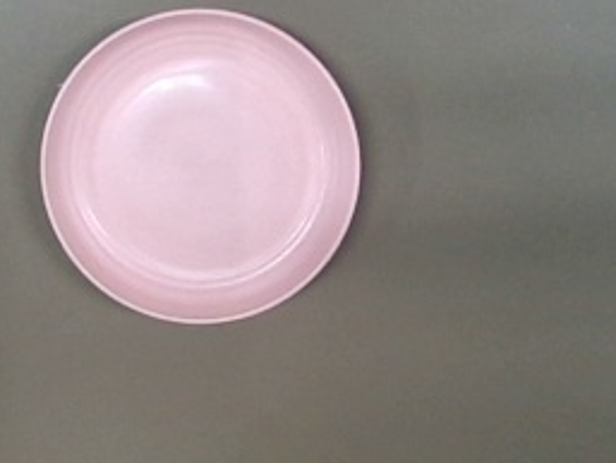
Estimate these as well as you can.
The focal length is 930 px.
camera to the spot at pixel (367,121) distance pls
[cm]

60.3 cm

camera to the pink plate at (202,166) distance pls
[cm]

59.8 cm

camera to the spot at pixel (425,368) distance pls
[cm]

64.6 cm

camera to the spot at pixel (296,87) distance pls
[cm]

58.5 cm

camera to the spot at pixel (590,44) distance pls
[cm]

60.4 cm

